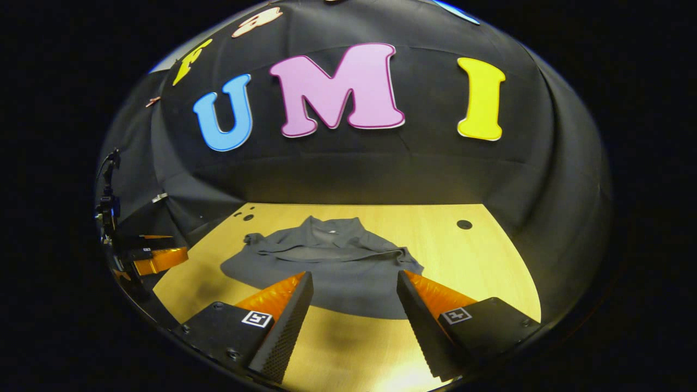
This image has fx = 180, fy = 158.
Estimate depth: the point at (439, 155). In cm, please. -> approx. 45.3 centimeters
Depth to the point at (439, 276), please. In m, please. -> approx. 0.313 meters
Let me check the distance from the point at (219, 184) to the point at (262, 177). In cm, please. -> approx. 32.8 centimeters
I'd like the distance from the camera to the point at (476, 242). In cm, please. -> approx. 37.2 centimeters
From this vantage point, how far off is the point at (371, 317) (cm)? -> approx. 25.1 centimeters
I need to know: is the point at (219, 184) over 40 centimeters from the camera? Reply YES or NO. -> YES
